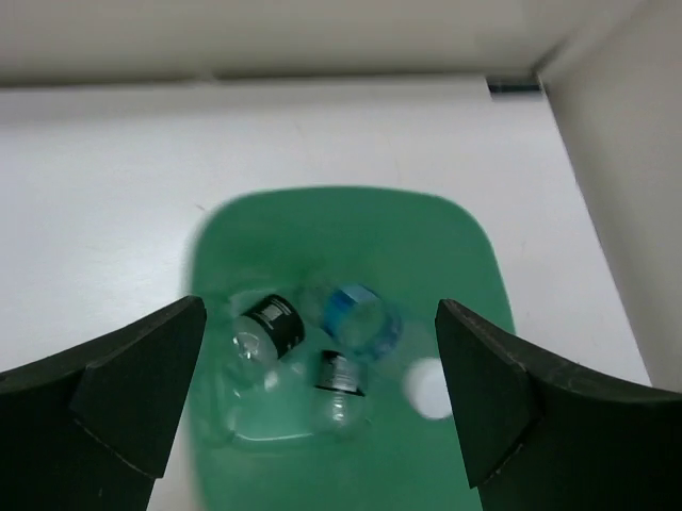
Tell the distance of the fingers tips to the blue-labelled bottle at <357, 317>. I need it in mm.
252 mm

